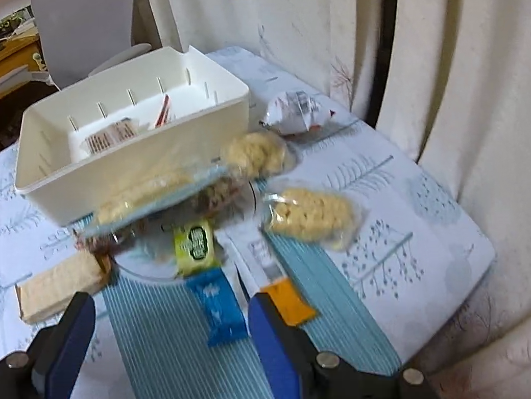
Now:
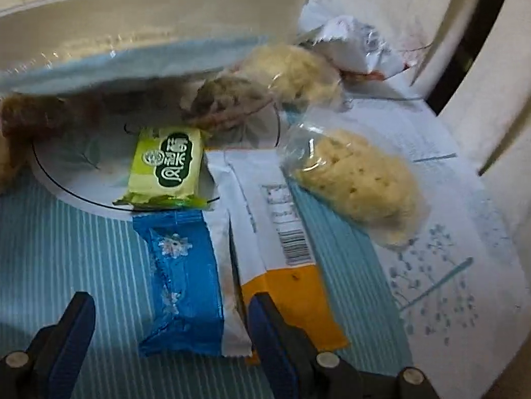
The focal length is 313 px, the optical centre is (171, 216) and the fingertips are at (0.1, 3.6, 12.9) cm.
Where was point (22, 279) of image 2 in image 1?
[134, 332]
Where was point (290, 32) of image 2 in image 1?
[247, 123]
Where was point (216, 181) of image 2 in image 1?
[224, 248]
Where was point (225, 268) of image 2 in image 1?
[239, 294]
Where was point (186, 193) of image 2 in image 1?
[210, 261]
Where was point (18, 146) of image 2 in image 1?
[101, 258]
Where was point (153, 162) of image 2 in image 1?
[187, 248]
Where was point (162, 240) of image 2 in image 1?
[204, 289]
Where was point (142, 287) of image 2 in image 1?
[201, 315]
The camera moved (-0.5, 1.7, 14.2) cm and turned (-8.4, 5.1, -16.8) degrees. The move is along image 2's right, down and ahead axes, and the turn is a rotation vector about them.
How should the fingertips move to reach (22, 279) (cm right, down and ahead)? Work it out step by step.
In image 1: (134, 332)
Lens distortion: too large to triangulate
Depth by eye ≈ 15.6 cm
Right of the camera ≈ -8.2 cm
Down from the camera ≈ 3.5 cm
Offset = (right, down, depth) - fingertips = (-8.2, 3.5, 15.6) - (0.1, 3.6, 12.9) = (-8.3, -0.1, 2.7) cm
If I closed now, would that point be between the fingertips? no
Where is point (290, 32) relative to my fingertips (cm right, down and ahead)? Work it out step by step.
In image 1: (247, 123)
Lens distortion: too large to triangulate
Depth by eye ≈ 22.3 cm
Right of the camera ≈ 10.3 cm
Down from the camera ≈ -15.9 cm
Offset = (right, down, depth) - fingertips = (10.3, -15.9, 22.3) - (0.1, 3.6, 12.9) = (10.2, -19.5, 9.4) cm
If I closed now, would that point be between the fingertips? no
